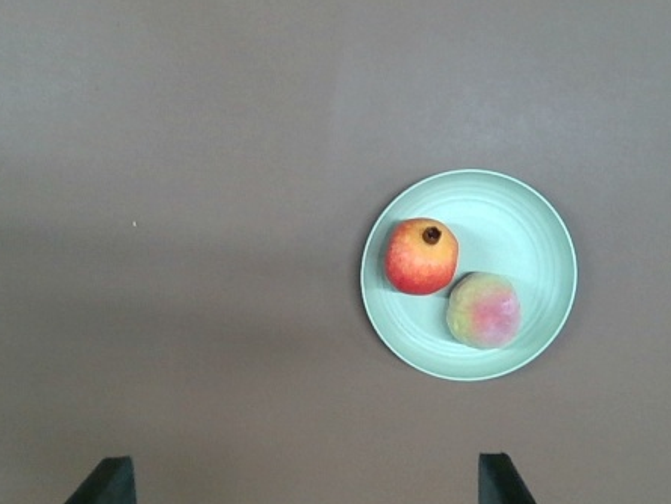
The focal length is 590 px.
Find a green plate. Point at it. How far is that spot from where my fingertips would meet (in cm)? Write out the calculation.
Where the fingertips would meet: at (307, 465), depth: about 16.4 cm
Green plate: at (511, 234), depth: about 62.3 cm
Ahead = object depth - fingertip depth = 62.3 - 16.4 = 45.9 cm
Right of the fingertips: about 18.8 cm
Down from the fingertips: about -7.9 cm
Straight-line distance = sqrt(ahead^2 + right^2 + down^2) = sqrt(45.9^2 + 18.8^2 + (-7.9)^2) = 50.2 cm
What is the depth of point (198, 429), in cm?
67.5
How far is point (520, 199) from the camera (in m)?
0.614
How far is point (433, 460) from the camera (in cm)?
66.4
